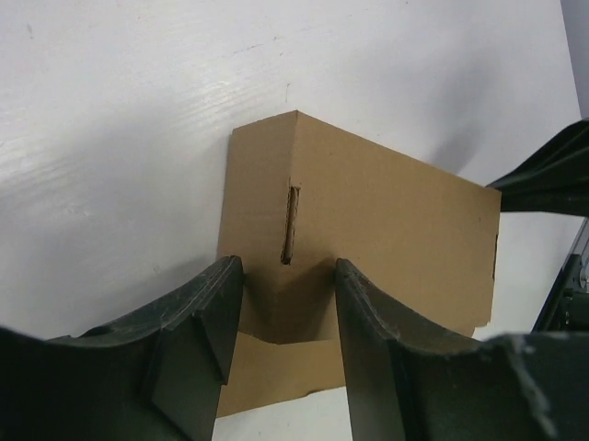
Of the point at (x=144, y=316) and the point at (x=548, y=118), which sits deeper in the scene? Answer in a sentence.
Answer:
In terms of distance to the camera, between the point at (x=144, y=316) and the point at (x=548, y=118) the larger belongs to the point at (x=548, y=118).
Depth estimate for the point at (x=310, y=375), please. Round it. Answer in a sentence.
Answer:
The distance from the camera to the point at (x=310, y=375) is 21 cm.
quick q: the point at (x=314, y=320) farther from cam than the point at (x=154, y=396)? Answer yes or no.
Answer:
Yes.
how far away is the point at (x=32, y=208) from the camera in this shot
Round it. Answer in a sentence.
Answer:
From the lens, the point at (x=32, y=208) is about 13 cm away.
Distance of the point at (x=267, y=403) from the lens? Round it. Answer in a sentence.
Answer:
In camera coordinates, the point at (x=267, y=403) has a depth of 19 cm.
